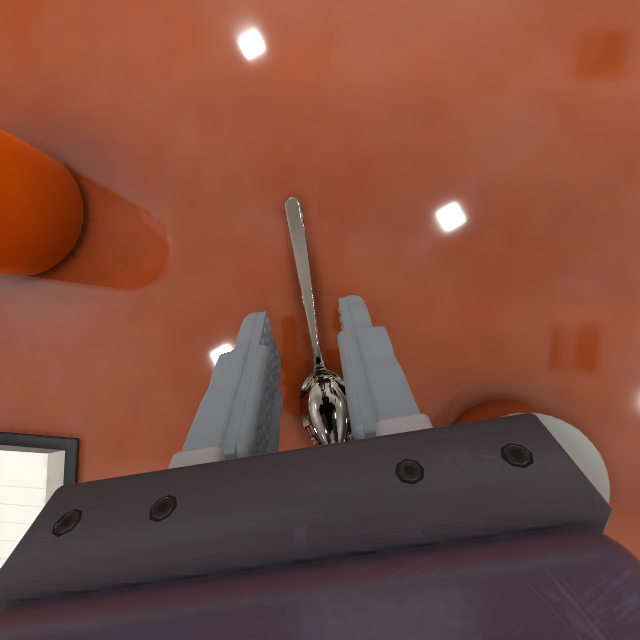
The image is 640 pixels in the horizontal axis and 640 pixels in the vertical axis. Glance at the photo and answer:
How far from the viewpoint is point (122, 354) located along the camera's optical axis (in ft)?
0.646

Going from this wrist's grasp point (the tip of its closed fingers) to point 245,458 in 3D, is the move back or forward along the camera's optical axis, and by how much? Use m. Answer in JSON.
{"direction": "back", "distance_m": 0.087}

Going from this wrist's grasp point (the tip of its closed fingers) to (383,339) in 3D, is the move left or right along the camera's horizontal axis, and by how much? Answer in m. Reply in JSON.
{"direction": "right", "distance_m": 0.026}

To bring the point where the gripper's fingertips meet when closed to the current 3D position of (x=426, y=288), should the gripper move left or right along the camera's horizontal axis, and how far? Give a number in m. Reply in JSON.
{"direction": "right", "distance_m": 0.063}

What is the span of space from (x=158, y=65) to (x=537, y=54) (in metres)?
0.208

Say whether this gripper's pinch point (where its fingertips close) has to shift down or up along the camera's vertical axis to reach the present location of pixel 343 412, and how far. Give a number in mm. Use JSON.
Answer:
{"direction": "down", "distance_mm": 45}

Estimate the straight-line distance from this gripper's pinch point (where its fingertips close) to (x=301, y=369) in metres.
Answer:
0.043

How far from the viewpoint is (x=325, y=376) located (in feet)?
0.599

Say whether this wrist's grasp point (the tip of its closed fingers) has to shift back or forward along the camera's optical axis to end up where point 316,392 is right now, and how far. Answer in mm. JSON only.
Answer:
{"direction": "forward", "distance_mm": 32}

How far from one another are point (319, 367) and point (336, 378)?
12mm

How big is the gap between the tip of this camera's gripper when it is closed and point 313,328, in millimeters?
24

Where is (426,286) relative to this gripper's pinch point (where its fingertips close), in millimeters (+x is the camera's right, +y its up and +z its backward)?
(63, 23, -32)

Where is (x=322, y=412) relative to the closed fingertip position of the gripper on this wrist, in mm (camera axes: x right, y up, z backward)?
(7, -45, -33)

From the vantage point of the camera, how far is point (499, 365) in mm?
183

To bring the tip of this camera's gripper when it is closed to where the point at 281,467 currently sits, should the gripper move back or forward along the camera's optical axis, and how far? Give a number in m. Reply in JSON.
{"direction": "back", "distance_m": 0.090}

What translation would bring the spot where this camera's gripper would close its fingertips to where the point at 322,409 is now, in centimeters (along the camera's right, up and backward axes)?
(0.7, -4.4, -3.3)

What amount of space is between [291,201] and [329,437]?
0.129 metres

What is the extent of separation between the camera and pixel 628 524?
0.178m

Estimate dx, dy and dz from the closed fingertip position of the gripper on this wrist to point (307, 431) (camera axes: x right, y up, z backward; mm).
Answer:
(-1, -53, -26)

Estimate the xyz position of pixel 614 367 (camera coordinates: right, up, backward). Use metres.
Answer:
(0.154, -0.025, -0.179)
